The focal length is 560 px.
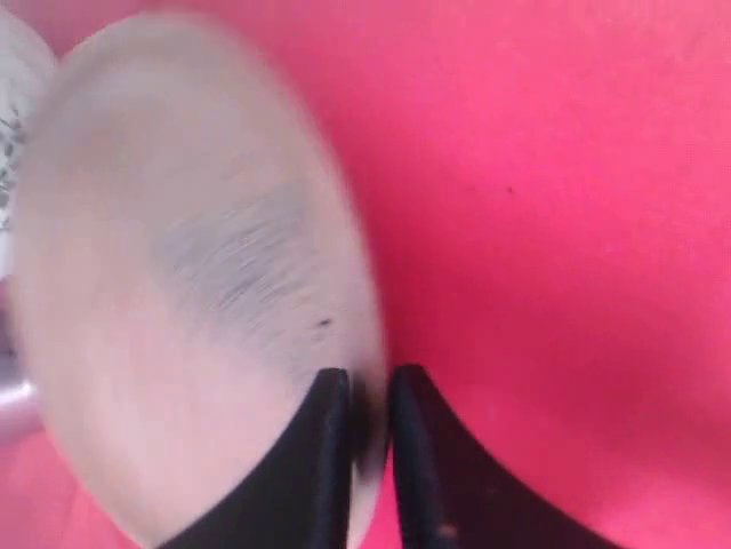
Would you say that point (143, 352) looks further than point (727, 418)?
Yes

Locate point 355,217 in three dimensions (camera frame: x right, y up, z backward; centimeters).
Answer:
(-0.2, 0.8, -12.7)

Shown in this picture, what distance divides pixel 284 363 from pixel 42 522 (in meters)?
0.200

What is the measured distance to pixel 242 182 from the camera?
13.8 centimetres

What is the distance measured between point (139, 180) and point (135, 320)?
0.135 ft

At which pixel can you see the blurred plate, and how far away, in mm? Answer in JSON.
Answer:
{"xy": [170, 285], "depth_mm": 155}

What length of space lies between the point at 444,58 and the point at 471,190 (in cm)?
2.7

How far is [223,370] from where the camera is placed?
148 millimetres

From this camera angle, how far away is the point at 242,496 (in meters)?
0.072

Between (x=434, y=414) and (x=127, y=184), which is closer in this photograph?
(x=434, y=414)

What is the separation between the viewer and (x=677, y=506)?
96mm

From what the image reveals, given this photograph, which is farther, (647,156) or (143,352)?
(143,352)

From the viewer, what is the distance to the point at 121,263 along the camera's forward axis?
6.47 inches

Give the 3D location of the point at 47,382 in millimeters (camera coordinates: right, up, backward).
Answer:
(-103, -43, -186)

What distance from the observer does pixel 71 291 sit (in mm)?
176

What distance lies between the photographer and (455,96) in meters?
0.114

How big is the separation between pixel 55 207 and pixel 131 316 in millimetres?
42

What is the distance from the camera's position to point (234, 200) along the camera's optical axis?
14.0 cm
